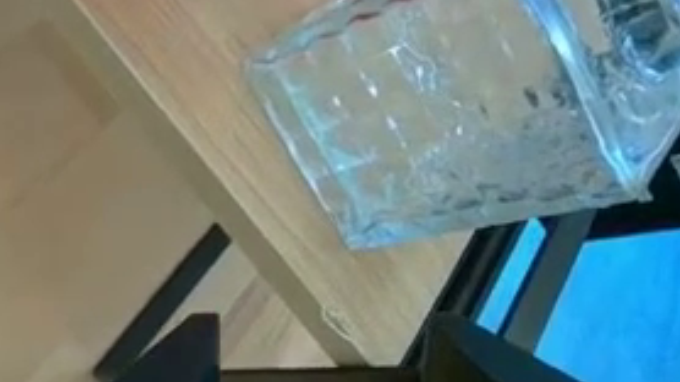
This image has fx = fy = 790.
The distance between the lens and the surface at (392, 206) is 17 centimeters.
The image puts the surface at (1, 86) at a depth of 28 centimeters.
The distance between the lens and the surface at (639, 250) is 235 centimeters.
From where the picture was taken, the surface at (108, 246) is about 30 centimeters away.
